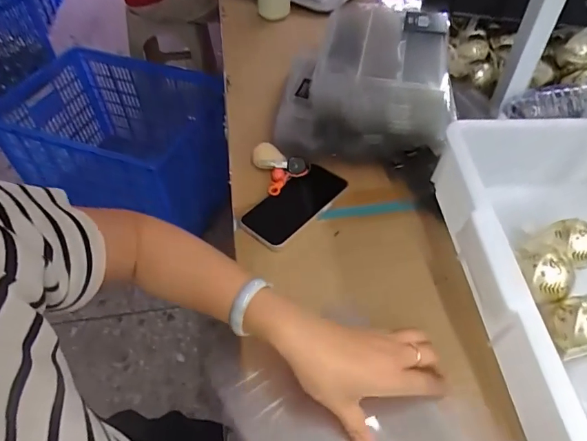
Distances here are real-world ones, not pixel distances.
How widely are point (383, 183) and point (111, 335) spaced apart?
1.03 m

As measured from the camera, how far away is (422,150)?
1.860 ft

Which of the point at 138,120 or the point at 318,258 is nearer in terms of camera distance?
the point at 318,258

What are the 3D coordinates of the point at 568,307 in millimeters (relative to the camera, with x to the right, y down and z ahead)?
(262, 83, 409)

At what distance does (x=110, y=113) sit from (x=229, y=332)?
104.6 centimetres

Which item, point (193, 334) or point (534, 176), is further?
point (193, 334)

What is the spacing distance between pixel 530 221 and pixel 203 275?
0.38m

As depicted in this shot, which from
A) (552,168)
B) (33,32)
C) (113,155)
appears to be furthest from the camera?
(33,32)

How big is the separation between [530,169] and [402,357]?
31.3cm

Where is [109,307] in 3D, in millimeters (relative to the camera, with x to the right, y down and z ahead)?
(-570, 270, 1331)

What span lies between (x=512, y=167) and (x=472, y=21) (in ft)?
1.19

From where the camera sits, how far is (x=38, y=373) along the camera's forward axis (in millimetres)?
247

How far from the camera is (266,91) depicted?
104.3 centimetres

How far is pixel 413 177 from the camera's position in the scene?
567 millimetres

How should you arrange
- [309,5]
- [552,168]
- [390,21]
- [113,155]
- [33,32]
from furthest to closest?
1. [33,32]
2. [113,155]
3. [309,5]
4. [390,21]
5. [552,168]

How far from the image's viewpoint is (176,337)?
1.25 metres

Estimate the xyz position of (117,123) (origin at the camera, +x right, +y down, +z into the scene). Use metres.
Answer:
(-0.705, -0.388, 1.718)

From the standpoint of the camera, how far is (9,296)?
0.808 ft

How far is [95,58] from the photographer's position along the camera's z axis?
1.53m

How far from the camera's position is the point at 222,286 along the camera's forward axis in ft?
1.34

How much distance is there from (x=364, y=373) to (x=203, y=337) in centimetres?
96.7

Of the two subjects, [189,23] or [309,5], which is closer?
[309,5]

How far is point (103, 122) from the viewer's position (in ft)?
5.59
